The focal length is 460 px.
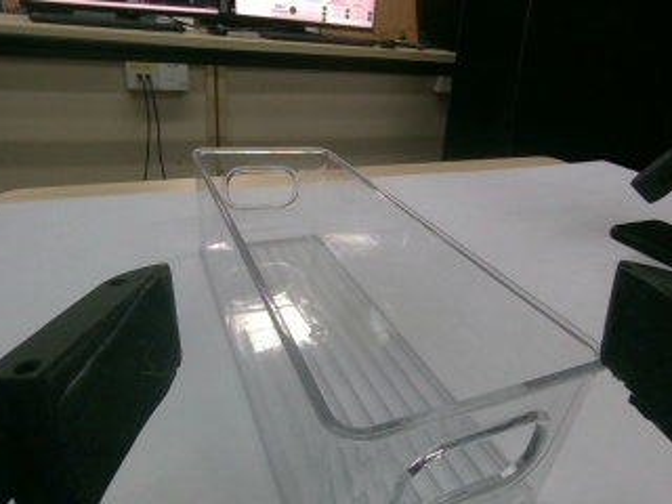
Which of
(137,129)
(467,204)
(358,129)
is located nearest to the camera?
(467,204)

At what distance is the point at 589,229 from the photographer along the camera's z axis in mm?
445

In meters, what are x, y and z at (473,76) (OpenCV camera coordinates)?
(0.428, -0.546, 1.403)

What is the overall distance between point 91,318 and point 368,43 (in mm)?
1911

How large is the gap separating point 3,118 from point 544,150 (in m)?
1.579

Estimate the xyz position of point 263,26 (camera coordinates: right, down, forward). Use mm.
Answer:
(-266, -833, 1678)

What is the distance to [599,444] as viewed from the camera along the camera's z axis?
207 mm

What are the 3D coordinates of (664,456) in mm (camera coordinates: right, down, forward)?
(150, 94, 203)

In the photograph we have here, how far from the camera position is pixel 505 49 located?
1.404 metres

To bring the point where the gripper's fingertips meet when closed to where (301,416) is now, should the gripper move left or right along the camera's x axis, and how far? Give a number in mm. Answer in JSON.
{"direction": "left", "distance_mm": 22}

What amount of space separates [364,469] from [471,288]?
0.106m

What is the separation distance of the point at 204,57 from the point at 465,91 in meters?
0.801

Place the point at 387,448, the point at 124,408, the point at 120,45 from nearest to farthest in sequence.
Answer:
the point at 124,408
the point at 387,448
the point at 120,45

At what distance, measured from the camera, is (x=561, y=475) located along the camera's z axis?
191 mm

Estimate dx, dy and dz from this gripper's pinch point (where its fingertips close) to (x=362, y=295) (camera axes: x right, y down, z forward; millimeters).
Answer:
(6, 21, 187)

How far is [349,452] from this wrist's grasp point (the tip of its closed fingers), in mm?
44

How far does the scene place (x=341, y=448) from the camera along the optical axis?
0.114 m

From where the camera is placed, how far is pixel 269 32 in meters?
1.666

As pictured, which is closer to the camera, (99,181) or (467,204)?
(467,204)

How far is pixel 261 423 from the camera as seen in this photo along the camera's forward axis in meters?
0.206

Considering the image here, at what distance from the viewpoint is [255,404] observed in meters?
0.215

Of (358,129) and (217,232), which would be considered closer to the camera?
(217,232)

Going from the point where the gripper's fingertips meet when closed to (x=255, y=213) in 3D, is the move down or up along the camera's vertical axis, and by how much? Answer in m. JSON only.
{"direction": "up", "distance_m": 0.037}

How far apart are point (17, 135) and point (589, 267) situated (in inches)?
56.48

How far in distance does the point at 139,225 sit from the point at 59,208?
7.4 cm

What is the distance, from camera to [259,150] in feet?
1.084

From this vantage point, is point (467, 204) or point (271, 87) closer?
point (467, 204)
